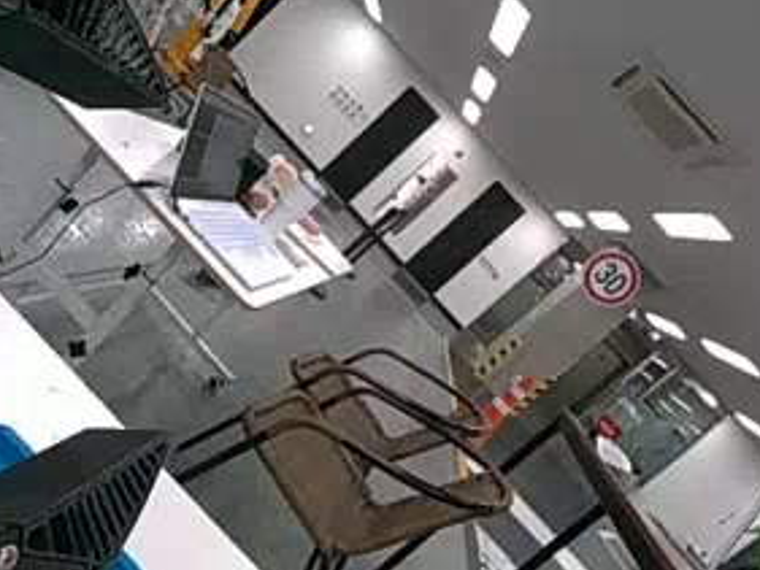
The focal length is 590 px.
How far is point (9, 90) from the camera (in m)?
2.803
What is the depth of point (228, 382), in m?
2.380
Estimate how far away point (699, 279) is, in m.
6.073
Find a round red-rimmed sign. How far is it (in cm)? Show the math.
Pixel: (609, 268)
Opposite edges: (612, 249), (612, 306)
Apparent size = 306 - 249 = 57 px
Real size ≈ 46.1 cm
Distance from the camera = focal length × real size / apparent size = 590 × 46.1 / 57 = 477.2 cm
